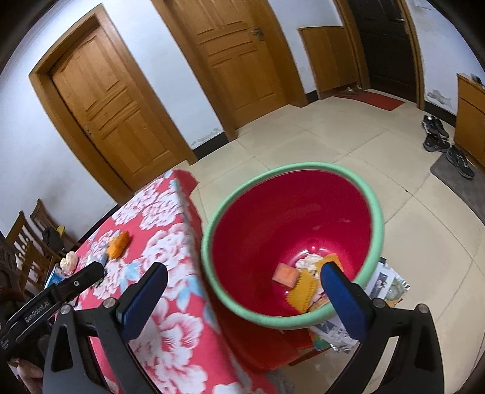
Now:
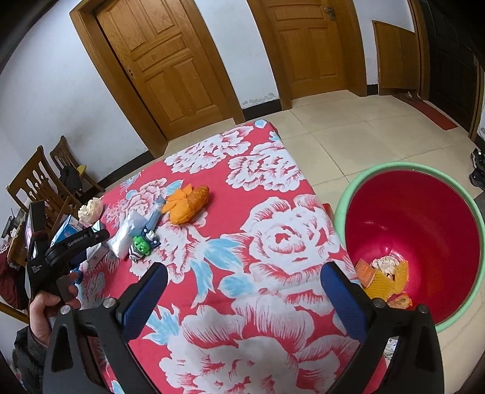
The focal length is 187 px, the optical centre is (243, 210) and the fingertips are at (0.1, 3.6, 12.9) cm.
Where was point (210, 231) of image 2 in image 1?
[128, 259]
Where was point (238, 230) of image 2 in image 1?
[140, 256]
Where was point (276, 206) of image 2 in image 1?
[159, 236]
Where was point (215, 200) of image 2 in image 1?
[133, 239]
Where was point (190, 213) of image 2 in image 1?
[117, 250]
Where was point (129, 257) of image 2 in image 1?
[93, 286]
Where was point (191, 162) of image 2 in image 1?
[126, 215]
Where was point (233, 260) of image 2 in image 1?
[136, 274]
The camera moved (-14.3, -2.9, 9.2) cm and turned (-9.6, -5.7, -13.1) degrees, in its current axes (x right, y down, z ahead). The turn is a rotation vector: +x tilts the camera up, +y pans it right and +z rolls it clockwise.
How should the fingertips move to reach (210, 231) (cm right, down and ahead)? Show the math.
Match in image 1: (128, 259)
Lens distortion: too large to triangulate
Depth by eye: about 20.7 cm
Right of the camera = (x - centre x) * depth / focal length = (210 - 243) * 20.7 / 187 = -3.7 cm
Down from the camera = (y - centre y) * depth / focal length = (231 - 210) * 20.7 / 187 = 2.3 cm
Offset = (right, down, depth) - fingertips = (-3.7, 2.3, 20.7) - (0.1, 3.6, 12.9) = (-3.8, -1.3, 7.8) cm
Between the fingers? no
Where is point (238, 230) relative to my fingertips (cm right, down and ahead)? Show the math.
Match in image 1: (140, 256)
Lens distortion: too large to triangulate
Depth by eye: about 19.5 cm
Right of the camera = (x - centre x) * depth / focal length = (238 - 243) * 19.5 / 187 = -0.5 cm
Down from the camera = (y - centre y) * depth / focal length = (230 - 210) * 19.5 / 187 = 2.1 cm
Offset = (right, down, depth) - fingertips = (-0.5, 2.1, 19.5) - (0.1, 3.6, 12.9) = (-0.6, -1.5, 6.6) cm
Between the fingers? no
